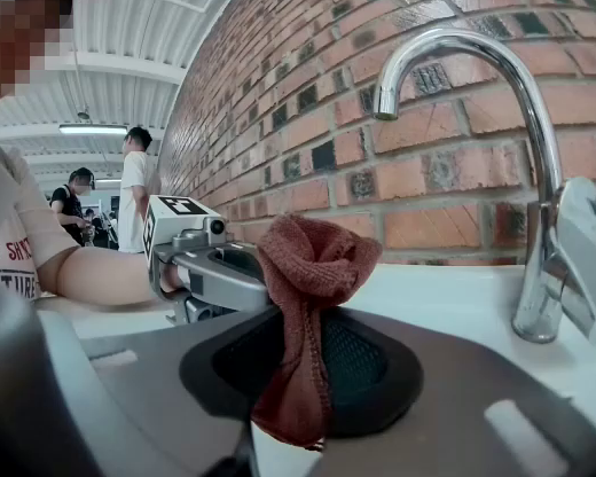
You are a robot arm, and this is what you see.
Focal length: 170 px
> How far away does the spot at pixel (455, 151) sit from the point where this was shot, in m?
roughly 0.135 m
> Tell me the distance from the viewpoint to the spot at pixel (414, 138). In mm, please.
roughly 163 mm
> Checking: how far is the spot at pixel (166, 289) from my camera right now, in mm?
roughly 162 mm
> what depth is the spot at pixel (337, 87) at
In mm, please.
roughly 216 mm
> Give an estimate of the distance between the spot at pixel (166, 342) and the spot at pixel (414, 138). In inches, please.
roughly 10.8 in
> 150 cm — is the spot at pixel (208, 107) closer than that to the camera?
yes
